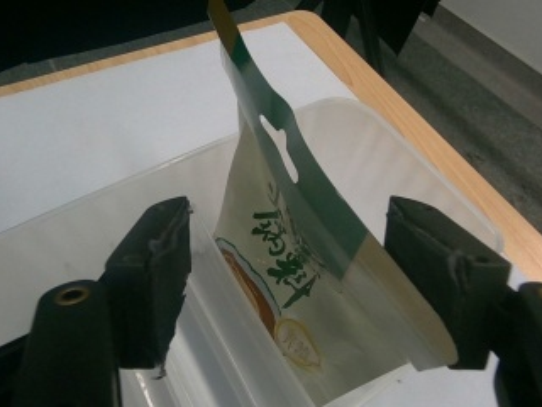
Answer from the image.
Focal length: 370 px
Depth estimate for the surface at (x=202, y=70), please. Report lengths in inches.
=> Around 14.5 inches.
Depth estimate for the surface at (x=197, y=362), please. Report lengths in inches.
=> Around 8.8 inches.
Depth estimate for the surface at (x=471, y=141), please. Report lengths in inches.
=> Around 47.4 inches.
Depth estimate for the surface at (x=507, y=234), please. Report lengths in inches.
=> Around 12.5 inches.
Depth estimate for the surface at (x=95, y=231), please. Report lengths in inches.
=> Around 7.5 inches.
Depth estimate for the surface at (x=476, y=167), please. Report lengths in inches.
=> Around 45.3 inches.
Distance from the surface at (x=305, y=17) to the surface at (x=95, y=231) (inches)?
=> Around 15.0 inches.
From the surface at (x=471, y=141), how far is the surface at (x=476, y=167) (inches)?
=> Around 4.0 inches.
